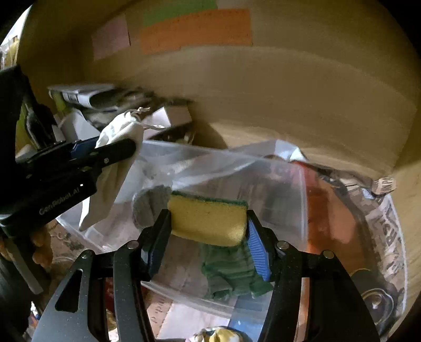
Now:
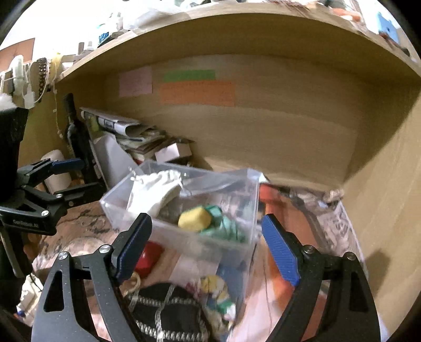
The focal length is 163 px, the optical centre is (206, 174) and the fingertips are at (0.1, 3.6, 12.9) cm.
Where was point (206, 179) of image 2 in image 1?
[213, 158]
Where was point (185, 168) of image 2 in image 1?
[179, 146]
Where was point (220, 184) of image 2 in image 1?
[234, 164]
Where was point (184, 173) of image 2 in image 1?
[177, 153]
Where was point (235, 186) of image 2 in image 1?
[257, 166]
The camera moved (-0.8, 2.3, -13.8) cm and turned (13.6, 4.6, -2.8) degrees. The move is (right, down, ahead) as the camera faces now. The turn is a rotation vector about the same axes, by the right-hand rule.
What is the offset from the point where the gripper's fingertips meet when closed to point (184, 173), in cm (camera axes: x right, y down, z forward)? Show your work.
Match in image 1: (177, 153)
Lens distortion: small
Without the rotation = (177, 153) rotated by (-13.6, -4.6, 2.8) degrees = (163, 190)
Disparity in x = 163 − 184 = -21 px
Pixels from centre = 163 − 206 = -43 px
Depth = (focal length × move right − pixels from centre × move ahead) / disparity = (163 × (-0.8) − (-43) × (-13.8)) / (-21) = (-130.4 − 593.4) / (-21) = -723.8 / (-21) = 34.5 cm
Right of the camera = (x − centre x) × depth / focal length = (184 − 206) × 34.5 / 163 = -4.7 cm
Down from the camera = (y − centre y) × depth / focal length = (173 − 174) × 34.5 / 163 = -0.2 cm
Offset = (right, down, depth) − fingertips = (-4.7, -0.2, 34.5) − (0.1, 3.6, 12.9) = (-4.8, -3.8, 21.6) cm
Between the fingers? no
